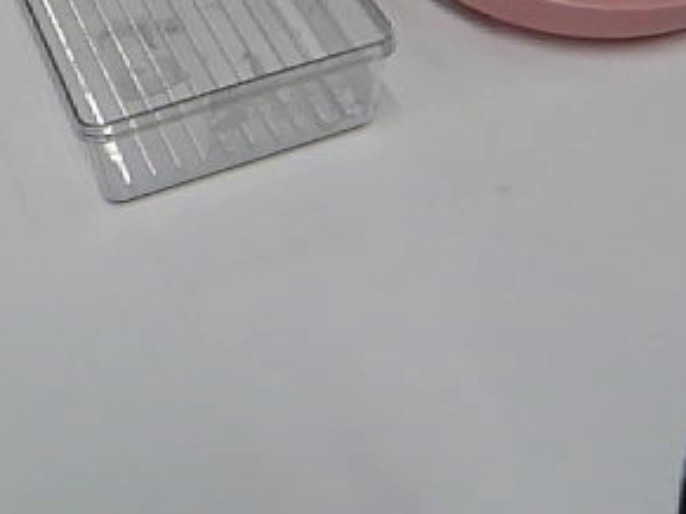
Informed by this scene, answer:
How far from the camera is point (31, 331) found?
0.430 meters

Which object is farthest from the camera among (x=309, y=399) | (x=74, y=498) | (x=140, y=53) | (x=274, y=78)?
(x=140, y=53)

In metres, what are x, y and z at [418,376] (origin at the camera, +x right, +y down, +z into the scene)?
(0.027, 0.043, 0.424)

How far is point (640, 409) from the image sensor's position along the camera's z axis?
1.373 ft

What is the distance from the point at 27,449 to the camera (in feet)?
1.311

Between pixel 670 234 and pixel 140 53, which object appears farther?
pixel 140 53

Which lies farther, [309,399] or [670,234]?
[670,234]

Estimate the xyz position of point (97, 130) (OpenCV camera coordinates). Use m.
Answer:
(-0.094, -0.048, 0.440)

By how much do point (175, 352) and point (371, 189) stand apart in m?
0.109

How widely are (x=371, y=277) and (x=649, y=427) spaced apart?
0.114 metres

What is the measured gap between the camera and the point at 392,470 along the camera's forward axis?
40.0 centimetres

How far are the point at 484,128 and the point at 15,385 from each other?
8.78 inches

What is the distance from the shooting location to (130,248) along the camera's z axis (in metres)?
0.455

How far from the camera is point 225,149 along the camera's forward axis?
476mm

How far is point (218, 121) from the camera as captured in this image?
46.3 centimetres

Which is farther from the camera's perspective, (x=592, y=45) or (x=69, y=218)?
(x=592, y=45)

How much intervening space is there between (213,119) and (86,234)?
69mm

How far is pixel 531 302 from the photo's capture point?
1.461ft

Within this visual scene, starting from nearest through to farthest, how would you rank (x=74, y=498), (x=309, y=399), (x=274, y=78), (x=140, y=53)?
1. (x=74, y=498)
2. (x=309, y=399)
3. (x=274, y=78)
4. (x=140, y=53)

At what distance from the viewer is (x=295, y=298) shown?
0.443m

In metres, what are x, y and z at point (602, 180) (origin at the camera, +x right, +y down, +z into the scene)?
(0.107, -0.032, 0.486)

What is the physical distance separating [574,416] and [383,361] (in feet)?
0.227

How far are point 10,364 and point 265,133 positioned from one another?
0.140 metres
